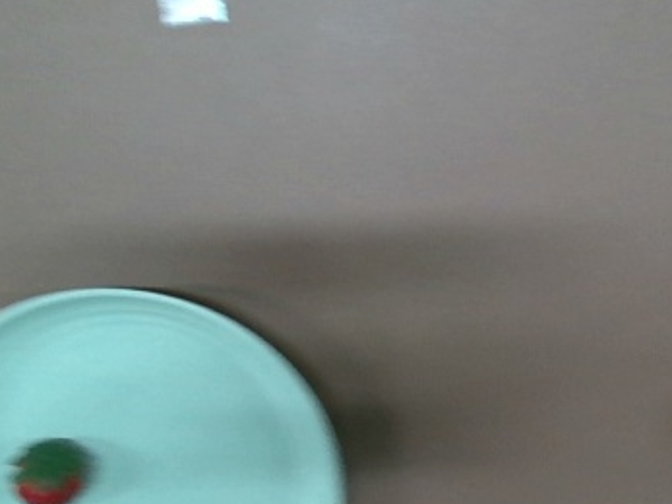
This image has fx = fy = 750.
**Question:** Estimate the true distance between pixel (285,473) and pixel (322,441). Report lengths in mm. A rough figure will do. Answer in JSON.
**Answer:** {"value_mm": 32}

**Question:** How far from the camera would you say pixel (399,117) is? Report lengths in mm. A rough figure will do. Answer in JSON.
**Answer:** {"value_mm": 342}

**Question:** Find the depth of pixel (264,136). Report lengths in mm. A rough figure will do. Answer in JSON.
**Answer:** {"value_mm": 344}

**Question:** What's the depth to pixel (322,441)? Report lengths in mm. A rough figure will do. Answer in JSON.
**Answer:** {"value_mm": 345}

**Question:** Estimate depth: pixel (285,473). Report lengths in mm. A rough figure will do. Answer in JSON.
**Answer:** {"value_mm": 361}

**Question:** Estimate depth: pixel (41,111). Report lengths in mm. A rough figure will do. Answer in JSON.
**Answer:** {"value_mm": 342}

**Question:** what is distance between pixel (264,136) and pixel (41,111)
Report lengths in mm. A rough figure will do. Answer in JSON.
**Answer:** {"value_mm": 95}

